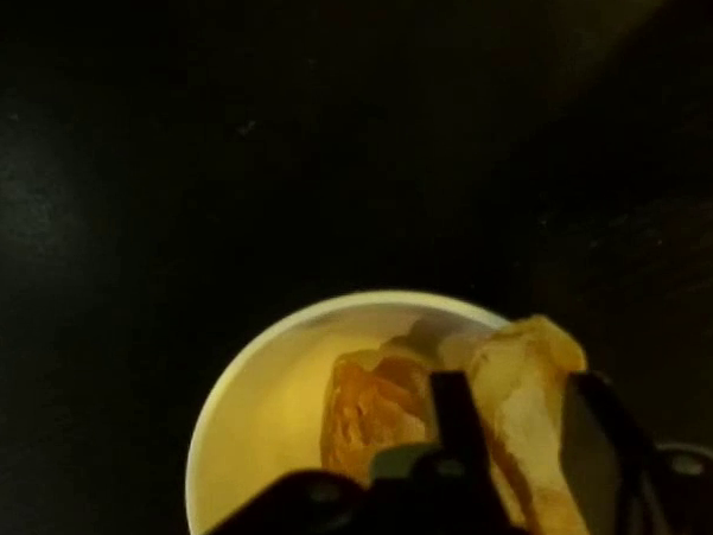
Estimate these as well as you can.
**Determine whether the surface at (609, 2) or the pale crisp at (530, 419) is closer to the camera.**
the pale crisp at (530, 419)

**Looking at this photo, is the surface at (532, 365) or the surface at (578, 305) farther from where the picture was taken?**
the surface at (578, 305)

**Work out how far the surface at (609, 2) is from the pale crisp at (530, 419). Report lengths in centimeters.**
13.2 centimetres

